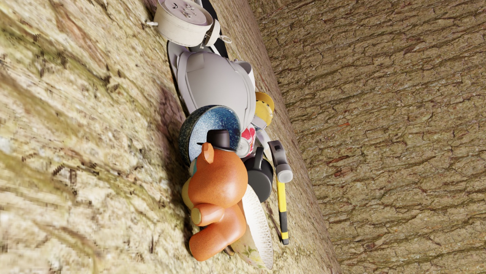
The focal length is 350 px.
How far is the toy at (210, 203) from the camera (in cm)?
48.7
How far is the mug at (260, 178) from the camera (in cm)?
76.3
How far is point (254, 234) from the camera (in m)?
0.552
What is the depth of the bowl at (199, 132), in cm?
55.3
